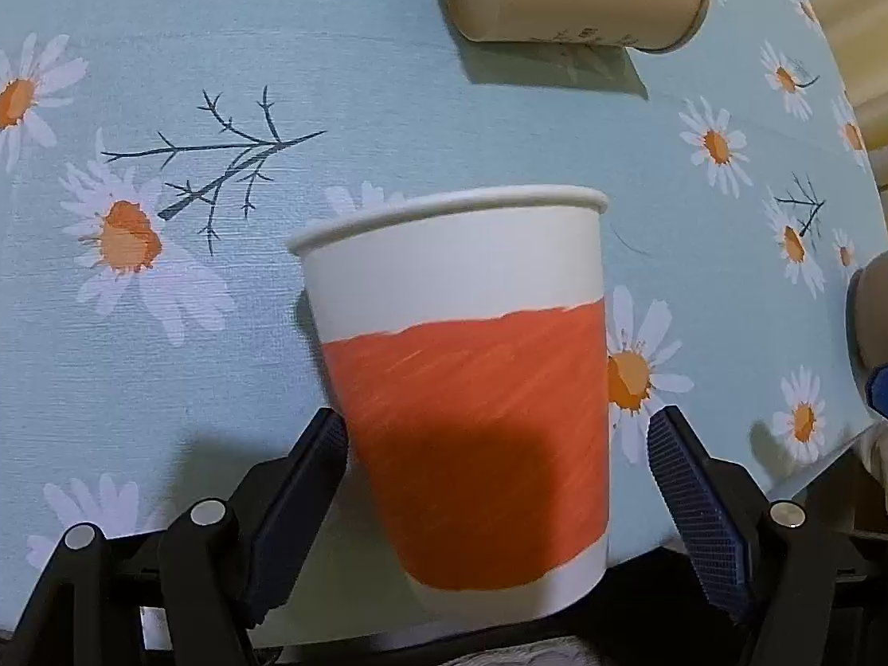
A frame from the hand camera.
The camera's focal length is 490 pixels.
<question>How wide is the orange-banded paper cup seen at (460,307) from the gripper's point of view, in centimeters? Return JSON.</question>
<answer>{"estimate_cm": 5.4}</answer>
<question>What depth would a depth sensor at the camera report for the orange-banded paper cup seen at (460,307), in centimeters? Return JSON.</question>
<answer>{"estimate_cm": 8.4}</answer>
